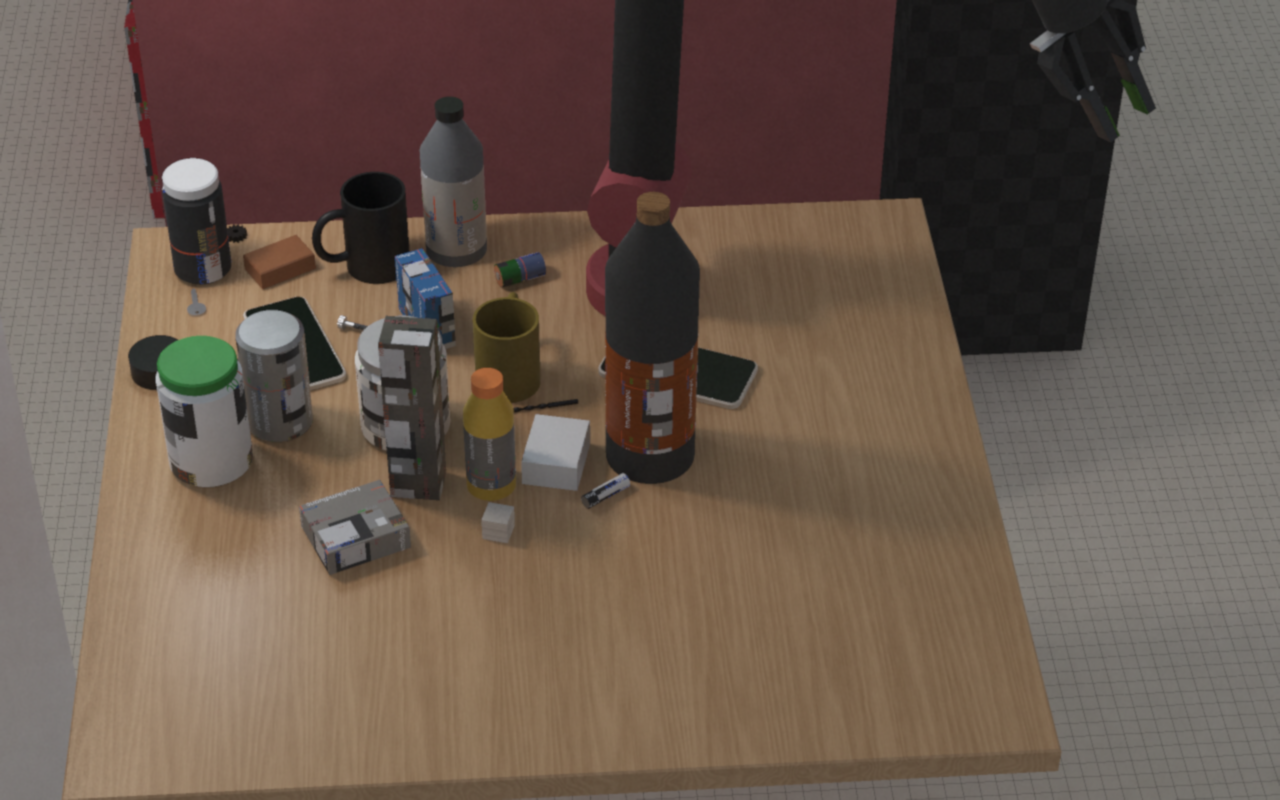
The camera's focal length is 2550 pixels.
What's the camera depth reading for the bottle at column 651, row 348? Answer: About 7.8 feet.
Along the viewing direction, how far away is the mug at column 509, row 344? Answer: About 8.3 feet.
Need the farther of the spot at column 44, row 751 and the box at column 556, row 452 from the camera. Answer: The spot at column 44, row 751.
